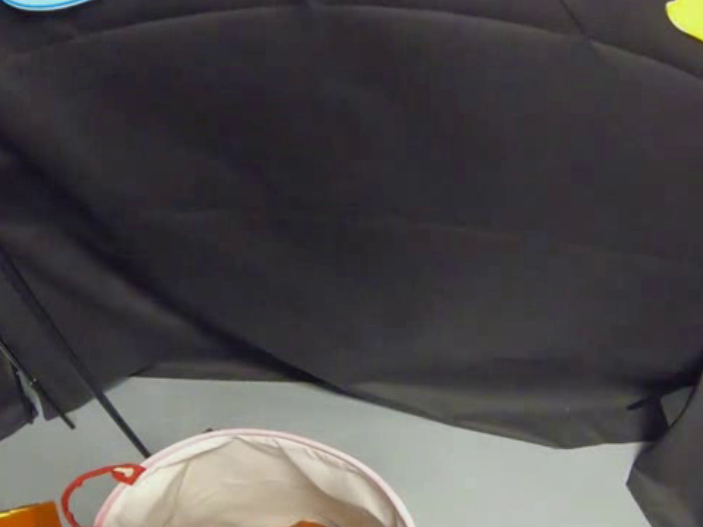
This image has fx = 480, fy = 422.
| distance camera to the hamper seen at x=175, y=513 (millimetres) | 522 |
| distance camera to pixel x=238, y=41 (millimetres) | 524 |
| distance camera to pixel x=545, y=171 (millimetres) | 603 |
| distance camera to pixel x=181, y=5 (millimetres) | 482 |
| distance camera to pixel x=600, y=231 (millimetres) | 651 |
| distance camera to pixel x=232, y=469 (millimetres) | 531 |
